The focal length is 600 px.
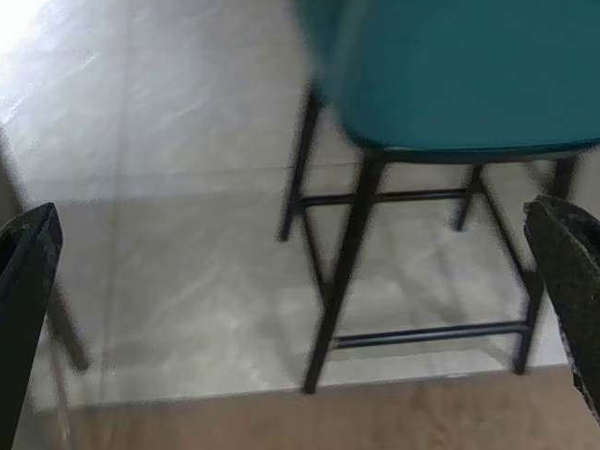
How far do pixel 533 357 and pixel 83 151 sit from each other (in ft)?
3.69

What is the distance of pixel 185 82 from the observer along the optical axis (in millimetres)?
1709

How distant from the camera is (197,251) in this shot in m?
1.28

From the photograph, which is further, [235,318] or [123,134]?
[123,134]

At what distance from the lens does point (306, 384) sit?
1.05 m

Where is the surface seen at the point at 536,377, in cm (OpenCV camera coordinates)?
(42.6, 27.6, 111.8)

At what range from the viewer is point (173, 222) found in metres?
1.34

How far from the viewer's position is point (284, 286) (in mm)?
1230

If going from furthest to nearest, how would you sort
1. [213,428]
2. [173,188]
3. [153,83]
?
[153,83] > [173,188] > [213,428]

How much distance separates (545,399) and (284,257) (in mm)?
561

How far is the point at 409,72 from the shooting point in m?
0.59

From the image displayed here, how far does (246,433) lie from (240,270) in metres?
0.36

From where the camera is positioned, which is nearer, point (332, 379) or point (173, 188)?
point (332, 379)

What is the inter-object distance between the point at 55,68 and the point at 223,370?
3.718 feet

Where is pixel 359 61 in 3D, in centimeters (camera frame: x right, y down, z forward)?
(5.9, -16.5, 61.7)

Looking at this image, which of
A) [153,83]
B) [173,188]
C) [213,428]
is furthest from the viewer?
[153,83]

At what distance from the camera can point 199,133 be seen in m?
1.56

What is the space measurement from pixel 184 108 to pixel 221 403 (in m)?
0.88

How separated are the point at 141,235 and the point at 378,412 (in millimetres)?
624

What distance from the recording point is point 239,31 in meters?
1.92

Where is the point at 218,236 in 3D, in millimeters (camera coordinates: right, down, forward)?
(-182, 25, 1314)

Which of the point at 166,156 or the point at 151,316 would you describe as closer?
the point at 151,316

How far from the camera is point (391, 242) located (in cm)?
133.4
